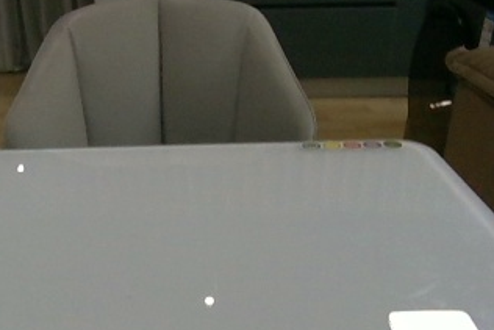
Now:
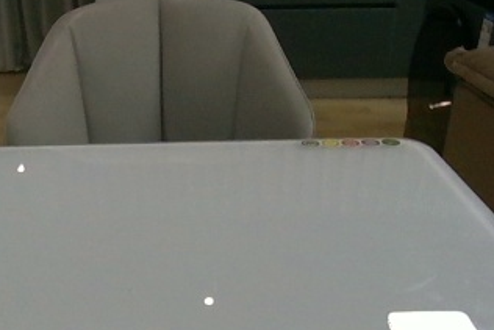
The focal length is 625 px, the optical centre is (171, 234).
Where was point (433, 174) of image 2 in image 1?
[436, 176]
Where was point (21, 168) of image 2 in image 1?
[19, 170]
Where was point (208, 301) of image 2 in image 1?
[209, 307]
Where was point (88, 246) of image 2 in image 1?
[87, 251]
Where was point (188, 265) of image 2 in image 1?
[188, 270]
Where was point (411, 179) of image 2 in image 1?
[414, 181]
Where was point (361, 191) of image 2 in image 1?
[363, 194]
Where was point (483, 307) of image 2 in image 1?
[487, 312]
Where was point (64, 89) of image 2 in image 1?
[63, 92]
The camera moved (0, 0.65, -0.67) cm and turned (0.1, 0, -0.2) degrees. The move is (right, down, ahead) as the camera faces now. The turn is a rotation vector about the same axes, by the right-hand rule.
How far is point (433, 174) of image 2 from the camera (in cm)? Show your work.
Match in image 1: (436, 176)
Lens distortion: small
Without the rotation = (436, 176) rotated by (-0.1, 0, 0.2) degrees = (436, 178)
Shift in y = 178 - 174 = 4 px, too small to triangulate
Estimated depth ≈ 79.1 cm
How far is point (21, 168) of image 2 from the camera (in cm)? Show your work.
Match in image 1: (19, 170)
Lens distortion: small
Without the rotation = (19, 170) rotated by (-0.1, 0, 0.2) degrees = (19, 171)
Shift in y = 171 - 168 = 3 px, too small to triangulate
Estimated depth ≈ 83.0 cm
